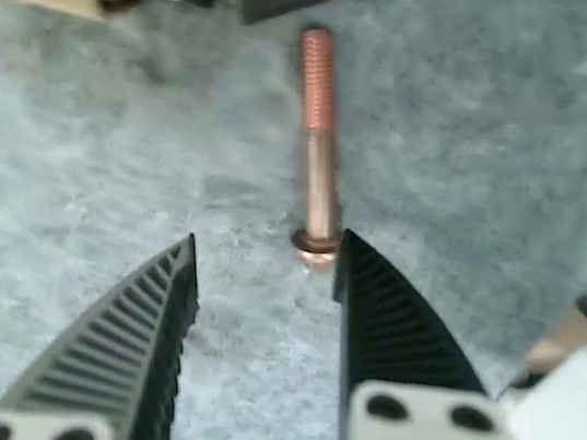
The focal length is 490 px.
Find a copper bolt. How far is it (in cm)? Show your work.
Pixel: (318, 140)
Edges: (316, 27), (316, 263)
Size in pixels = 263 − 27 = 236 px
Real size ≈ 8.5 cm
Depth = focal length × real size ÷ size in pixels = 490 × 8.5 ÷ 236 = 17.6 cm
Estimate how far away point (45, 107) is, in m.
0.18
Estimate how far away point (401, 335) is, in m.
0.09
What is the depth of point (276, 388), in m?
0.23
